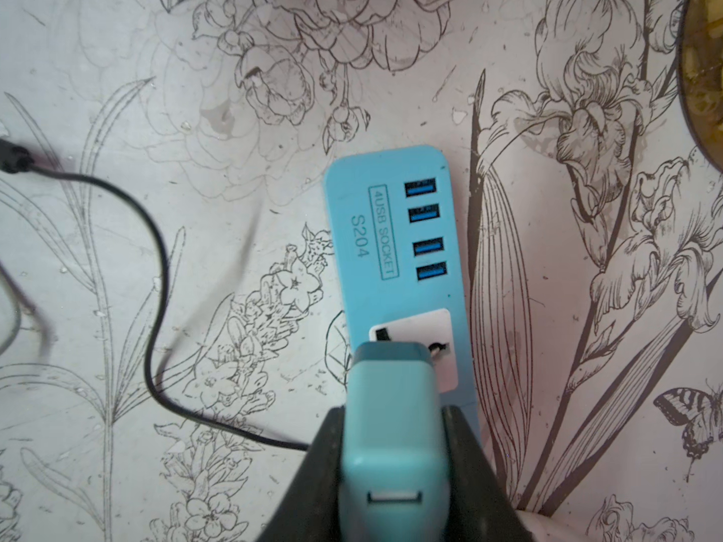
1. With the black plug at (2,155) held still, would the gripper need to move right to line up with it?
no
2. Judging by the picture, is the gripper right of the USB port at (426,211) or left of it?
left
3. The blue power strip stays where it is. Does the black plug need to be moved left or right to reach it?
right
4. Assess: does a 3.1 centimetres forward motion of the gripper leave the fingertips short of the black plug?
yes
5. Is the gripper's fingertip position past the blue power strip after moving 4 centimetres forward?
no
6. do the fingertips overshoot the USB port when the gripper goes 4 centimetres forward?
no
